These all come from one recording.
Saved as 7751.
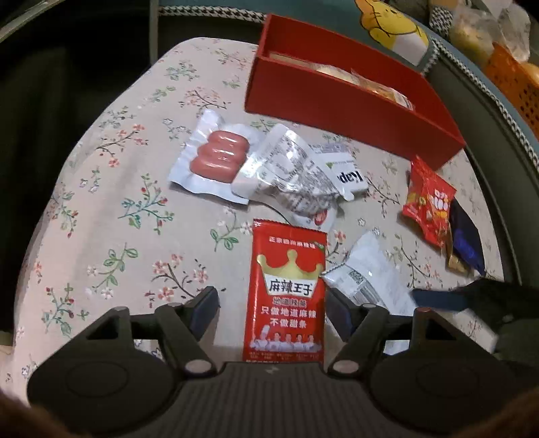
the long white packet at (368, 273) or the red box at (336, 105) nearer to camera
The long white packet
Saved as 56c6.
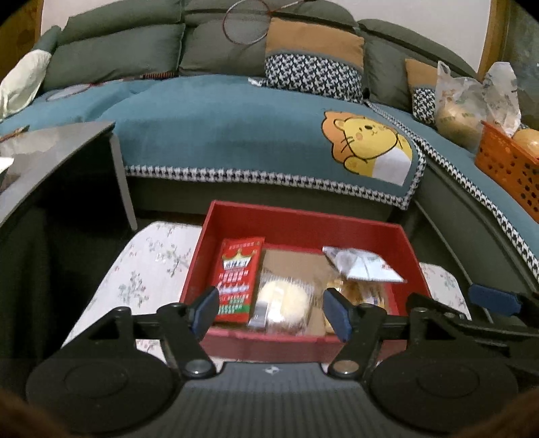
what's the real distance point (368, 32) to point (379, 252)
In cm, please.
110.1 cm
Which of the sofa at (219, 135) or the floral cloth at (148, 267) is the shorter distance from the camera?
The floral cloth
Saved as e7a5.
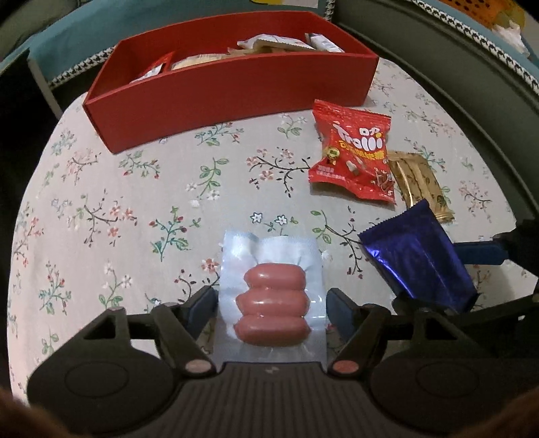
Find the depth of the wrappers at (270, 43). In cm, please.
20.7 cm
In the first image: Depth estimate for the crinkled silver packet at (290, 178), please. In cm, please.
18.7 cm
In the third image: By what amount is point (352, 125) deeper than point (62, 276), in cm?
5.5 cm
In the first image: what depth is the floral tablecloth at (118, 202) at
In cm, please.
17.5 cm
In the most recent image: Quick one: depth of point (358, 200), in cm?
19.4 cm
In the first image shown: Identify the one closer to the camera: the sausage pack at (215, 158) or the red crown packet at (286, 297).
The red crown packet
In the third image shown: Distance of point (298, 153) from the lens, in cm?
21.2 cm
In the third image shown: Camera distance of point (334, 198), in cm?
19.4 cm
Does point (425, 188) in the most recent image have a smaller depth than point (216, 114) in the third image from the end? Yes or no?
Yes
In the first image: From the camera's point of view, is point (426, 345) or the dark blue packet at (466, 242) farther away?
The dark blue packet at (466, 242)
